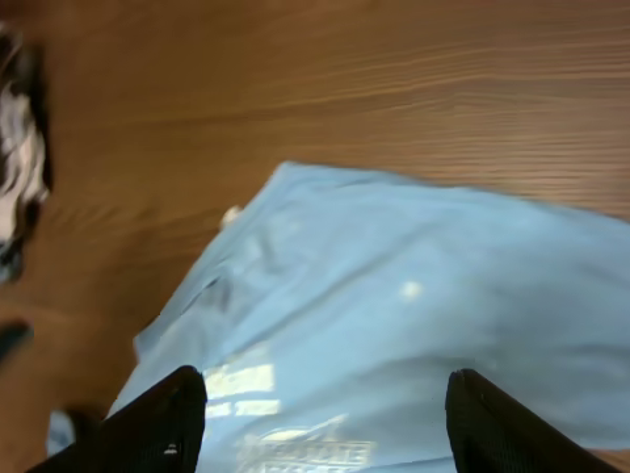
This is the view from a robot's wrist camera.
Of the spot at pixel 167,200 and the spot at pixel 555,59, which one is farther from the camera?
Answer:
the spot at pixel 167,200
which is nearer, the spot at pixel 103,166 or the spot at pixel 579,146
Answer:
the spot at pixel 579,146
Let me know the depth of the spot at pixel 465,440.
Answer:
8.3 centimeters
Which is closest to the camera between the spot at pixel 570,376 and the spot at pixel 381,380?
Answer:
the spot at pixel 570,376
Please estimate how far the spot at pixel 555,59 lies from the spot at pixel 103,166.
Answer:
44.5 centimeters
